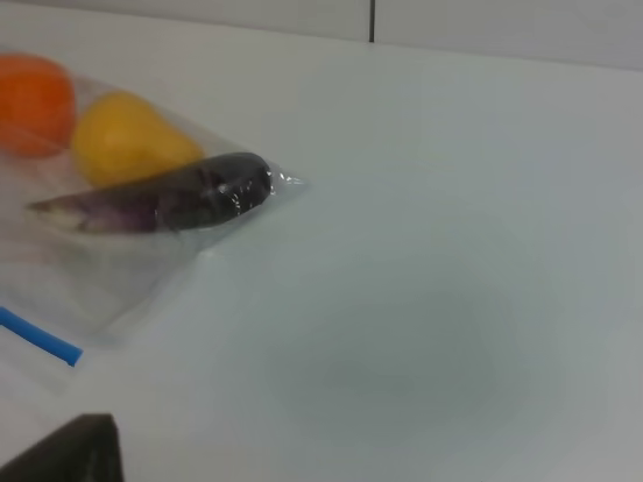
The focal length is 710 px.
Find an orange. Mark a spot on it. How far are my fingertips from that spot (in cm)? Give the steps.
Where the fingertips would meet: at (389, 456), depth ≈ 12.0 cm
Orange: at (37, 92), depth ≈ 52.6 cm
Forward = object depth − fingertip depth = 52.6 − 12.0 = 40.6 cm
Right of the fingertips ≈ -25.0 cm
Down from the fingertips ≈ -16.8 cm
Straight-line distance = √(forward² + right² + down²) = √(40.6² + (-25.0)² + (-16.8)²) = 50.6 cm
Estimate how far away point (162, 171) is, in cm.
52.1
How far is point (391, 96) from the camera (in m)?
0.64
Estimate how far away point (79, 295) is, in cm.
48.5
